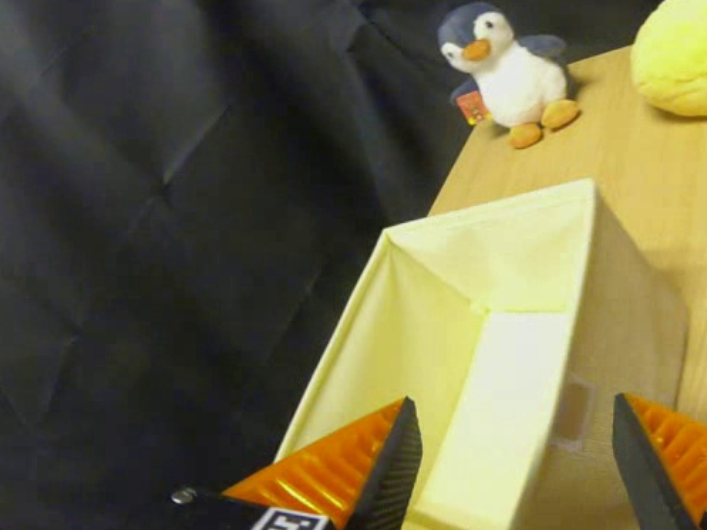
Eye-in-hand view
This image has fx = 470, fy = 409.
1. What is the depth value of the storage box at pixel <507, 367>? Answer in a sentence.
The storage box at pixel <507, 367> lies at roughly 39.2 cm from the camera.
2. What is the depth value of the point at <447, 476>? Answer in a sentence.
The point at <447, 476> lies at roughly 37.7 cm from the camera.
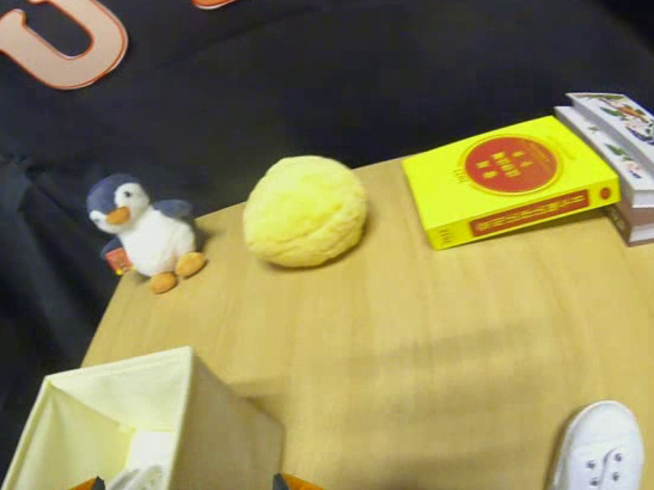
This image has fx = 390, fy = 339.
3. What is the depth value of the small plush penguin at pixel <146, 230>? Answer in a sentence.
The small plush penguin at pixel <146, 230> lies at roughly 56.8 cm from the camera.
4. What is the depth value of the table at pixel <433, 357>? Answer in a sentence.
The table at pixel <433, 357> lies at roughly 36.5 cm from the camera.
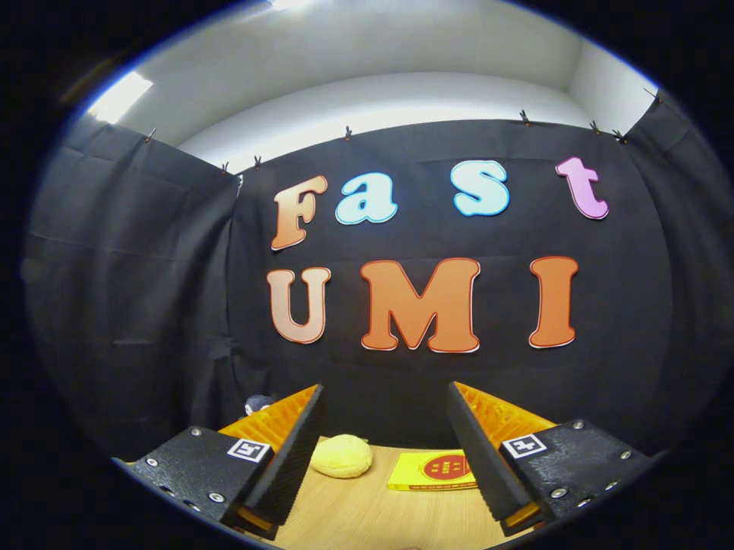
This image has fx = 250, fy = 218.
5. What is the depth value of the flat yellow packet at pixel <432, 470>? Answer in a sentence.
The flat yellow packet at pixel <432, 470> lies at roughly 40.7 cm from the camera.
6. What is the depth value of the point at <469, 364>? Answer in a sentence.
The point at <469, 364> lies at roughly 62.8 cm from the camera.
